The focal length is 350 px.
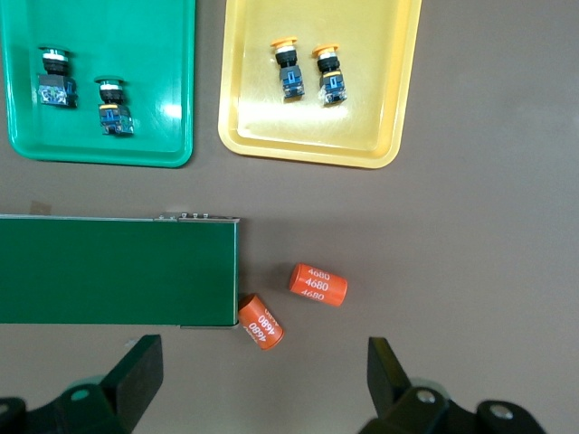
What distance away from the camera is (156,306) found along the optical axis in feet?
1.60

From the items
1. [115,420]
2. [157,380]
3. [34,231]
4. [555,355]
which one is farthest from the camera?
[555,355]

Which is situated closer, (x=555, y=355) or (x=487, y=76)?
(x=487, y=76)

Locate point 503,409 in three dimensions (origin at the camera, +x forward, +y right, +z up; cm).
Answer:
(9.5, 5.8, -5.2)

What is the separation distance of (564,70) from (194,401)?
0.80 metres

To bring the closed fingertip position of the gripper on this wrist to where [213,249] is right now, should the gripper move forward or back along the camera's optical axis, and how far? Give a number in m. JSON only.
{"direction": "forward", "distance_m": 0.318}

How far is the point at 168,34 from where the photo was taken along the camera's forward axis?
495 millimetres

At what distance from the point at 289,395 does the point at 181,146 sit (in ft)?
1.49

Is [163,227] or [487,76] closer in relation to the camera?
[163,227]

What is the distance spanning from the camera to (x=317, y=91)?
520 mm

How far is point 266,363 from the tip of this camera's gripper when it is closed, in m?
0.47

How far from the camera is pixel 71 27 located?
19.20 inches

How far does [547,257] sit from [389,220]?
0.933 ft

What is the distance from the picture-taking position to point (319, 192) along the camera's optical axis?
1.792 feet

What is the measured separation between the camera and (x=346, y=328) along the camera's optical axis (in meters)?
0.59

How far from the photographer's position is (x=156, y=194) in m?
0.53

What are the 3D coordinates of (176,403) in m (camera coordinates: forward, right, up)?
(0.596, -0.197, -0.318)

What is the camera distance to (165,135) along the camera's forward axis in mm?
519

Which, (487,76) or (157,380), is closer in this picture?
(157,380)

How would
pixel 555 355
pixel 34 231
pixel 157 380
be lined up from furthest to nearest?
pixel 555 355 → pixel 34 231 → pixel 157 380

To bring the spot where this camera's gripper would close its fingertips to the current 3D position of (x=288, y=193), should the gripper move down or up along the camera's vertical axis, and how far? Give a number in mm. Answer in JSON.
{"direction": "up", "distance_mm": 99}

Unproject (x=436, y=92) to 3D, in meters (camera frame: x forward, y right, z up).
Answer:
(0.529, 0.220, 0.192)

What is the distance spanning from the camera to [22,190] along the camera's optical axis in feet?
1.71

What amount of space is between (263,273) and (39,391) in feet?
1.39

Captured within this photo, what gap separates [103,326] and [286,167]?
392mm

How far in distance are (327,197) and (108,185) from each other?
1.101 feet

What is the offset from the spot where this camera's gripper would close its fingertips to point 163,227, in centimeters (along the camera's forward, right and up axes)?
(30.8, -16.3, 4.8)
